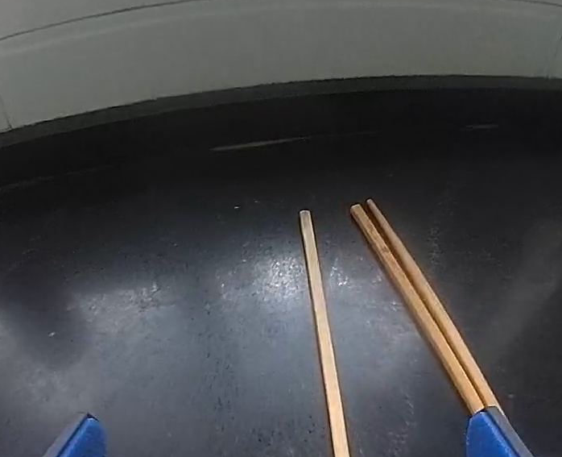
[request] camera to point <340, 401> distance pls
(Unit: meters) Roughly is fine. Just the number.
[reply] 0.24
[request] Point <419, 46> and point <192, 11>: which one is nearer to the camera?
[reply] point <192, 11>
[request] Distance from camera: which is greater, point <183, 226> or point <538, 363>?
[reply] point <183, 226>
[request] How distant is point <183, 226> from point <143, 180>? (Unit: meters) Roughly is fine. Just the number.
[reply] 0.06
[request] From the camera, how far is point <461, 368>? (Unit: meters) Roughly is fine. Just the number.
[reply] 0.25
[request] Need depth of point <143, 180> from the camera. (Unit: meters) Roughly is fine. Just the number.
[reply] 0.35
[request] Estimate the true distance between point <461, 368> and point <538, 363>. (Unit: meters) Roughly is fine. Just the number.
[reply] 0.05
